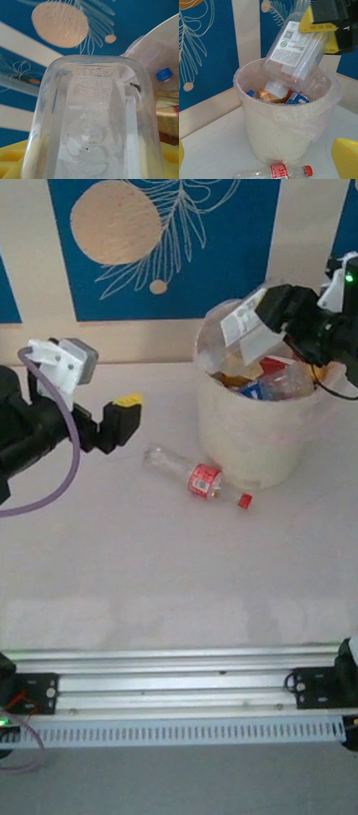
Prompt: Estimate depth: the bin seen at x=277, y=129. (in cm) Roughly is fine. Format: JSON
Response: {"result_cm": 37}

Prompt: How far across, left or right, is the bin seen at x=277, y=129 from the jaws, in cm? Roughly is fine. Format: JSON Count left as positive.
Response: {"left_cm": -5}

